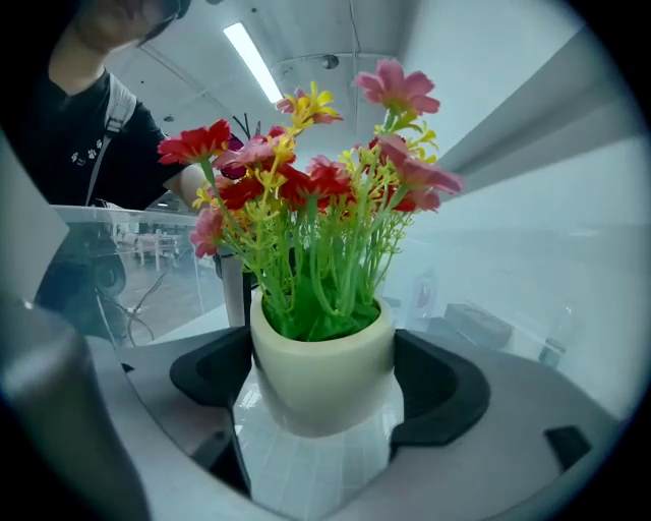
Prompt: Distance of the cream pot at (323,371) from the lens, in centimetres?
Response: 5

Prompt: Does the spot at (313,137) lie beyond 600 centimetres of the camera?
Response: no

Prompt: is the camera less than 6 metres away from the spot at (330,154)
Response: yes

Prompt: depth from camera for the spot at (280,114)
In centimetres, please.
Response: 237

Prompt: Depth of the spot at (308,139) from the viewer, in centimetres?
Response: 270

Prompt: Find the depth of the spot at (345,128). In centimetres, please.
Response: 257

